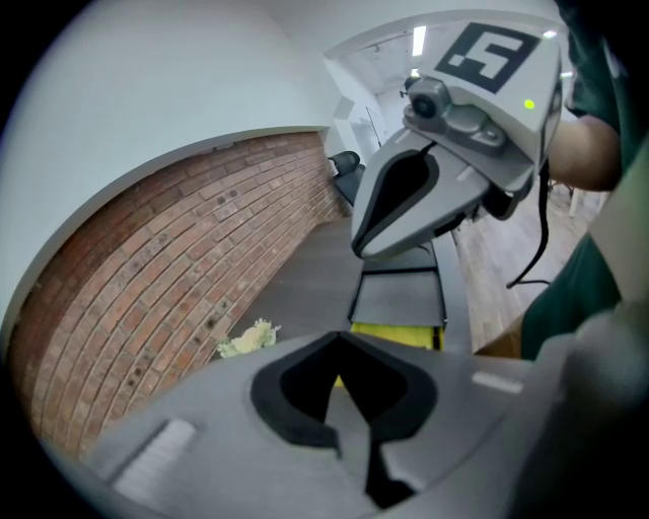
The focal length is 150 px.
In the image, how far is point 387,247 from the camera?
0.10 metres

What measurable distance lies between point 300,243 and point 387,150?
0.87 metres

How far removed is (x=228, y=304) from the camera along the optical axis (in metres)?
0.58

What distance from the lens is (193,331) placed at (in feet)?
1.46

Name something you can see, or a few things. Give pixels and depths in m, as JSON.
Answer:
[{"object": "yellow box", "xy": [397, 331], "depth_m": 0.318}]

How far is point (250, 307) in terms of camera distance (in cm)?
63.9

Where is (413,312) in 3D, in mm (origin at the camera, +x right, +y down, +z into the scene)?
(176, 114, 286)

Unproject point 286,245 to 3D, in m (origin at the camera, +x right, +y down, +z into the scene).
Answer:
(-0.244, -0.072, 0.869)

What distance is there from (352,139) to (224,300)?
5.545 feet

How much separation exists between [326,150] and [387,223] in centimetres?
151.2

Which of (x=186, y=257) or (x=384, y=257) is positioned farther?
(x=186, y=257)

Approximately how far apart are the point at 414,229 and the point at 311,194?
3.630 feet

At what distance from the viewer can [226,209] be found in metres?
0.59

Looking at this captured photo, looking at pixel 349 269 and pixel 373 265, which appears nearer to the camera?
pixel 373 265

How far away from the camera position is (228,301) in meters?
0.58

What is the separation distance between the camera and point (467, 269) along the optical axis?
1048 mm

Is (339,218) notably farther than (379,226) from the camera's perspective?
Yes

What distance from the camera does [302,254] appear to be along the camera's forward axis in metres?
0.82
